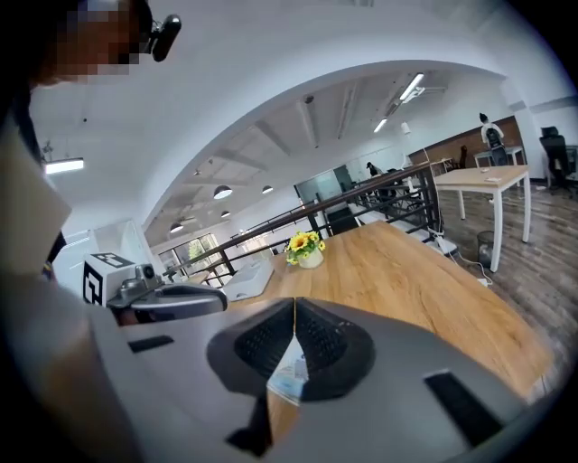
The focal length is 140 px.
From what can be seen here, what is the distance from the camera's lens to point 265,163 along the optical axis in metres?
5.875

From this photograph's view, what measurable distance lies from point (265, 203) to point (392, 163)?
22.270 feet

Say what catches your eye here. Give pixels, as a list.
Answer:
- packet (291, 375)

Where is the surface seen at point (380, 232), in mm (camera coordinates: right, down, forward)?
(463, 21, 664)

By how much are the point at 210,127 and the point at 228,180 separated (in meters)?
4.790

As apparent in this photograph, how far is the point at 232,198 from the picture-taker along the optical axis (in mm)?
6830

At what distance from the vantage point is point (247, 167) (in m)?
5.308

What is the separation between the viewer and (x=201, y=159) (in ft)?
4.760

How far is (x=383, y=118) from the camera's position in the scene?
4142 mm

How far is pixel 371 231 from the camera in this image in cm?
72.8

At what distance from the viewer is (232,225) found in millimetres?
7494

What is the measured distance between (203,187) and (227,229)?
3.223 meters

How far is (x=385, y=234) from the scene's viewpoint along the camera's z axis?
2.029ft

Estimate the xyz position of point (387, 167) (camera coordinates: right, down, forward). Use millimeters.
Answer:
(4501, -2965, 5512)

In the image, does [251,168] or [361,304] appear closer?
[361,304]

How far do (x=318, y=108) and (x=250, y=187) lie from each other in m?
4.795

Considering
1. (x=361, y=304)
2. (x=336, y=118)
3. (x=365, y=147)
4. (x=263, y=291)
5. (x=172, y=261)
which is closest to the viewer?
(x=361, y=304)

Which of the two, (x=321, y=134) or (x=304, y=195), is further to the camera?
(x=304, y=195)
